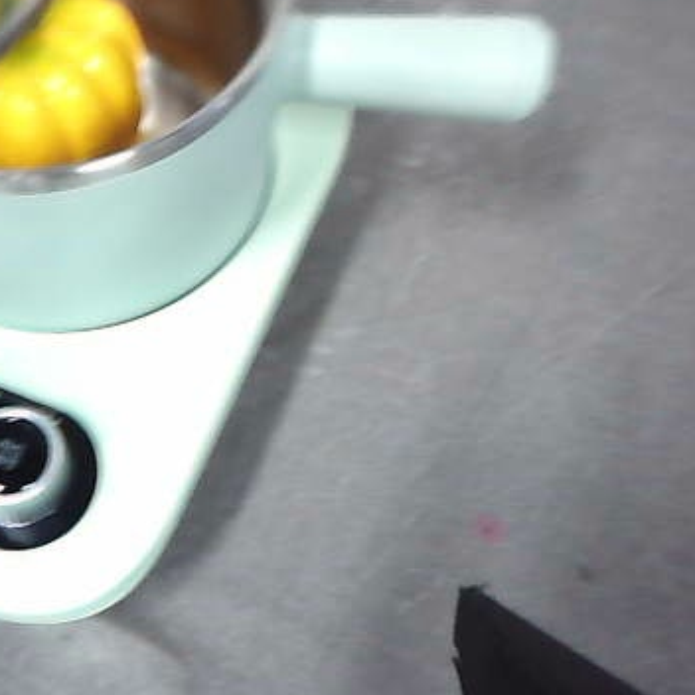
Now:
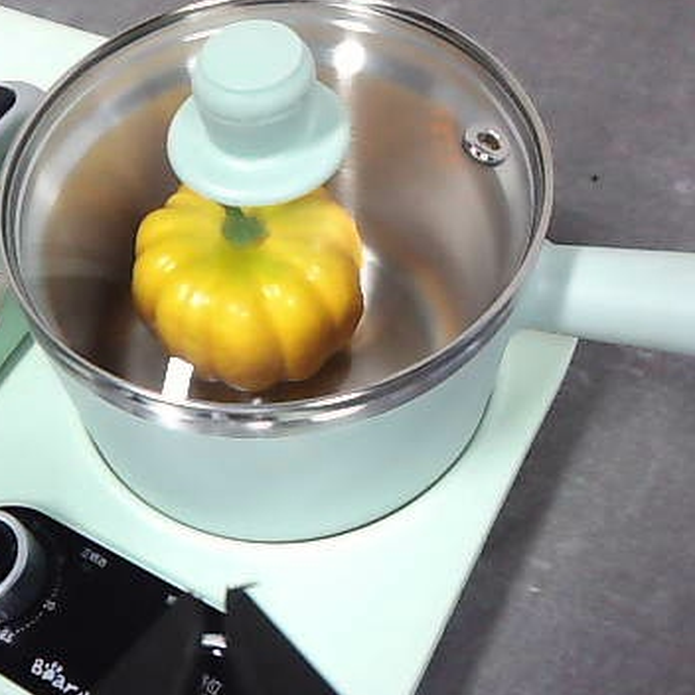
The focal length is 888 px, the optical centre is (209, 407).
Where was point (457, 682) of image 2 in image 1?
[252, 455]
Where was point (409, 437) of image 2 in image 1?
[183, 204]
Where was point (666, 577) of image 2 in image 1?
[429, 352]
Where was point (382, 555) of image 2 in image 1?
[173, 335]
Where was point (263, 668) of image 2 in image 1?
on the gripper
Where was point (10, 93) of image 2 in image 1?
out of view
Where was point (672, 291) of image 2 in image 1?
[408, 62]
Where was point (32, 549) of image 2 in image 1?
out of view
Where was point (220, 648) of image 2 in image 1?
[22, 418]
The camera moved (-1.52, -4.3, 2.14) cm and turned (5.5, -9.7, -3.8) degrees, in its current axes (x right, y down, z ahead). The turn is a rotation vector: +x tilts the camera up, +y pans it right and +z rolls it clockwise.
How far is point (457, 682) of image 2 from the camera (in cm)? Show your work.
Match in image 1: (252, 455)
Lens distortion: small
With the camera's turn undone = (252, 455) rotated by (-5.5, 9.7, 3.8) degrees = (400, 551)
Disparity in y = 551 − 682 = -131 px
Pixels from centre = 551 − 407 = 144 px
Depth = (focal length × move down − pixels from centre × move ahead) / disparity = (888 × (-4.3) − 144 × 2.14) / (-131) = (-3818.4 − 308.16) / (-131) = -4126.56 / (-131) = 31.5 cm
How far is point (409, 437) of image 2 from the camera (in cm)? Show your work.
Match in image 1: (183, 204)
Lens distortion: small
With the camera's turn undone = (183, 204) rotated by (-5.5, 9.7, 3.8) degrees = (344, 294)
Disparity in y = 294 − 437 = -143 px
Pixels from centre = 294 − 407 = -113 px
Depth = (focal length × move down − pixels from centre × move ahead) / disparity = (888 × (-4.3) − (-113) × 2.14) / (-143) = (-3818.4 − (-241.82)) / (-143) = -3576.58 / (-143) = 25.0 cm
